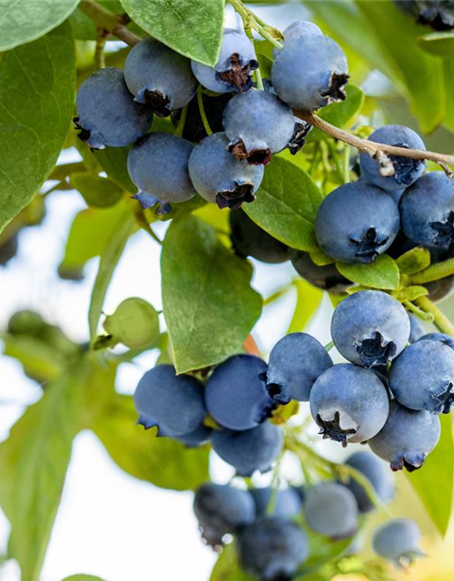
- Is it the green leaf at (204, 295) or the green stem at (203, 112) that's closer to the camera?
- the green stem
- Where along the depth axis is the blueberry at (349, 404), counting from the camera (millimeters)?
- Somewhere near 240 millimeters.
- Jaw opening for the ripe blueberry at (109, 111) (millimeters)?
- 16 millimeters or so.
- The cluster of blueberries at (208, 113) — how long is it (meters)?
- It's about 0.050 meters long.
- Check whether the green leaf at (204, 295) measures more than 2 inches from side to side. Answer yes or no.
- No
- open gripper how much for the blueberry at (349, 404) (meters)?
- It measures about 0.015 meters.
